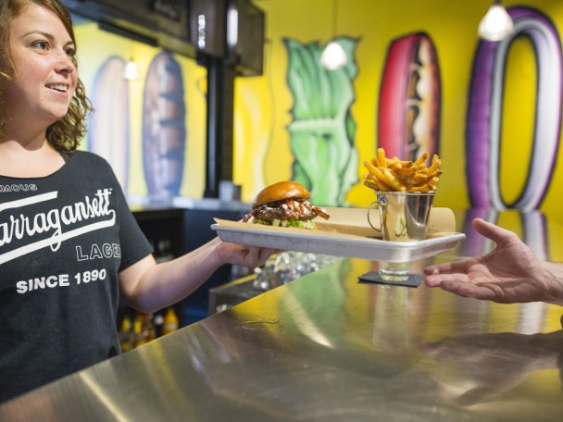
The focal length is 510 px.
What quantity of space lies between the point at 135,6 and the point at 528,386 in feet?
11.5

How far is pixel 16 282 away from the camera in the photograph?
1.11 metres

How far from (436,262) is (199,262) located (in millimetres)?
839

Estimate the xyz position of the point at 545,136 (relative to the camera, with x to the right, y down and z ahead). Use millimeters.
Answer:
(2575, -727, 5060)

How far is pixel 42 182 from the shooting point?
4.08 feet

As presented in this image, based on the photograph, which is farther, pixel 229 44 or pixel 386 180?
pixel 229 44

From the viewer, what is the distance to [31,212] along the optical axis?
3.88 feet

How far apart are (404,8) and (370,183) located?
197 inches

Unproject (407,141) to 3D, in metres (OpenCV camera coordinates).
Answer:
(1.38, -0.76, 5.61)

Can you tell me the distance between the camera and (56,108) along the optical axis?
4.02 feet

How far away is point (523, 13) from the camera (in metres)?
5.06

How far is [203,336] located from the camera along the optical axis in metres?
0.91

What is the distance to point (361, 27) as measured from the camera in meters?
5.78

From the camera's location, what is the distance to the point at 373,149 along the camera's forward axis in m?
5.81

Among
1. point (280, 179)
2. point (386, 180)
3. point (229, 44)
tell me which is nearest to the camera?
point (386, 180)

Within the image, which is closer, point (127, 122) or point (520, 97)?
point (520, 97)

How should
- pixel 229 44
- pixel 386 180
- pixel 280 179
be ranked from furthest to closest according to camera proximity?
1. pixel 280 179
2. pixel 229 44
3. pixel 386 180

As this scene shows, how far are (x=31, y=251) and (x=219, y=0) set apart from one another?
13.2 ft

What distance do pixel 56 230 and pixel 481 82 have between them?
4.99m

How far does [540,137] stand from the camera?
5.08 metres

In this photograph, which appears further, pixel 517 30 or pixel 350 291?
pixel 517 30

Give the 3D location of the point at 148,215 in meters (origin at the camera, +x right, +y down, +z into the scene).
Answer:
(-0.89, 0.03, 3.37)

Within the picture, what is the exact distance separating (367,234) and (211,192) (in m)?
4.40
